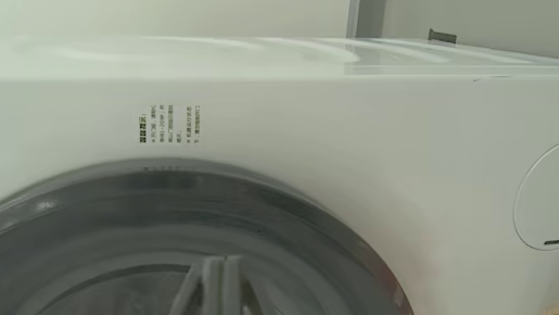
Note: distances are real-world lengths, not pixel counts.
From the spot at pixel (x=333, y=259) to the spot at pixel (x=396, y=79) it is 15.6 centimeters.
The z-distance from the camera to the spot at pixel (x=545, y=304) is 54.5 centimeters.
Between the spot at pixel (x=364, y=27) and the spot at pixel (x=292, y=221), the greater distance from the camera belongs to the spot at pixel (x=364, y=27).
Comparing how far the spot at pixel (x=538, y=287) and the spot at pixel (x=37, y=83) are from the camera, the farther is the spot at pixel (x=538, y=287).
